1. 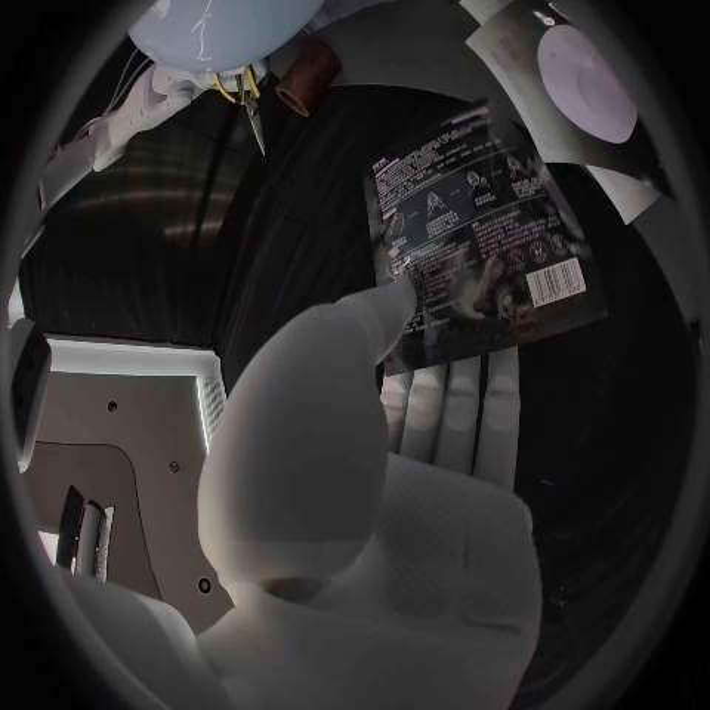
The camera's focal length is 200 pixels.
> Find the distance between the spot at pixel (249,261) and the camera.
That's 115 cm.
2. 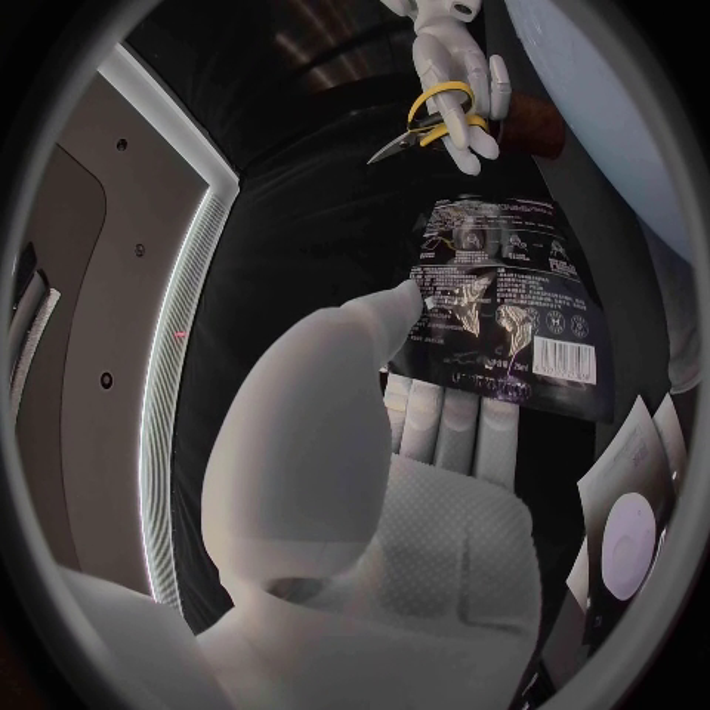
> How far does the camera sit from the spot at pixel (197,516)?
I'd say 67 cm.
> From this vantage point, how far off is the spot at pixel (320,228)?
The depth is 78 cm.
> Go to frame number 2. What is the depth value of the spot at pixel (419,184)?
66 cm from the camera.
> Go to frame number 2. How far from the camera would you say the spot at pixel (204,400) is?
Roughly 80 cm.
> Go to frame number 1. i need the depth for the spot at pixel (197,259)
It's about 106 cm away.
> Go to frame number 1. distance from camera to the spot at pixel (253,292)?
109 cm from the camera.
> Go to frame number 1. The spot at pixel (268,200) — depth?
103 cm from the camera.
